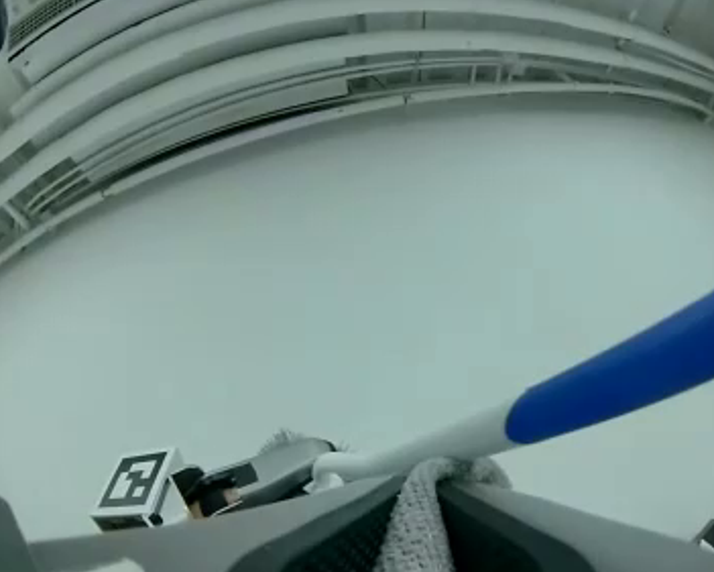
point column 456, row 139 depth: 1193 mm
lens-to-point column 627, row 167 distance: 1044 mm
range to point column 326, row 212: 1034 mm
